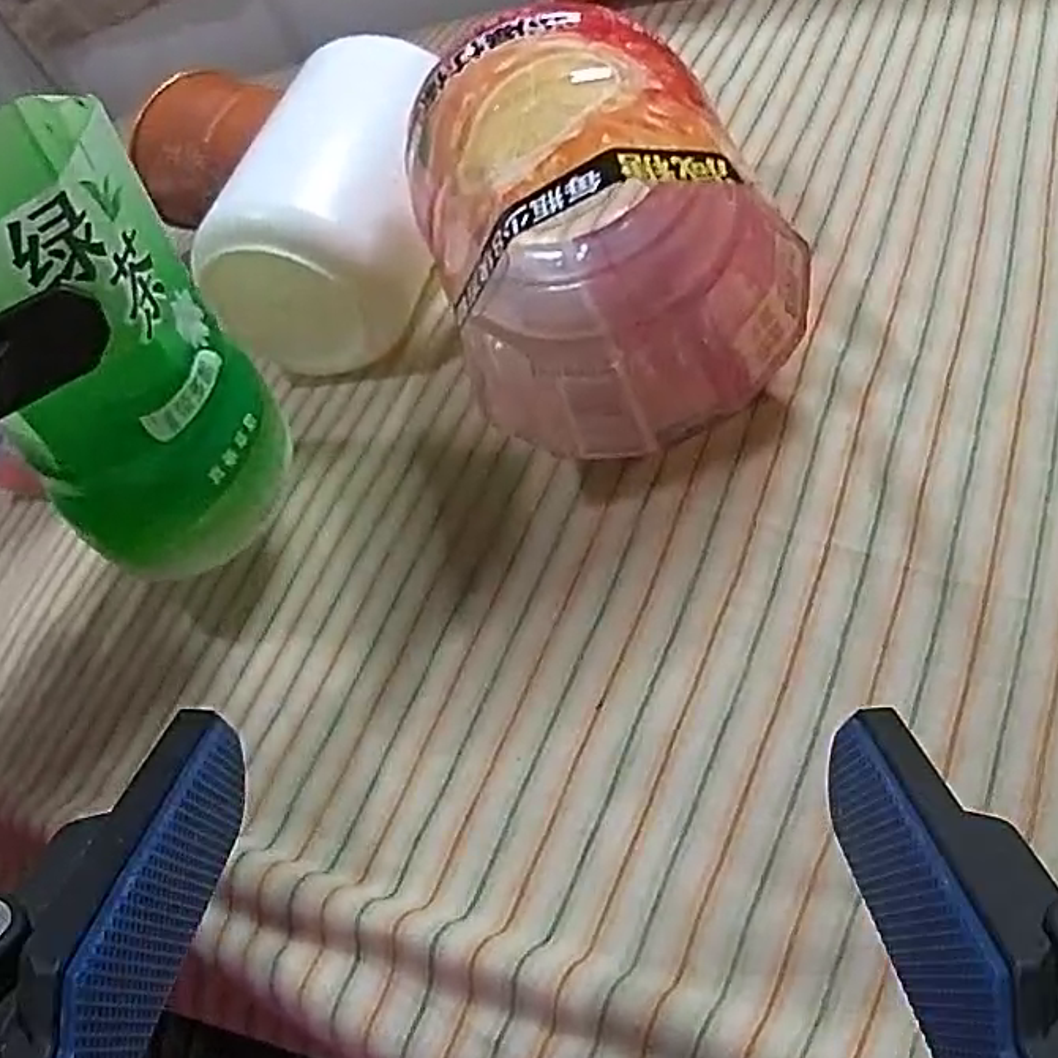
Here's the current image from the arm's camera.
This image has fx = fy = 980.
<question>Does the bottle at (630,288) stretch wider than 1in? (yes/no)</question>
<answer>yes</answer>
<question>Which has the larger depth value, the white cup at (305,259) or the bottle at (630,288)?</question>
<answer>white cup</answer>
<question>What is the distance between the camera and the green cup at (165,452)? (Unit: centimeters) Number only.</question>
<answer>20.2</answer>
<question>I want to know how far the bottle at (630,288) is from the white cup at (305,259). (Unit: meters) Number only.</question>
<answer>0.108</answer>
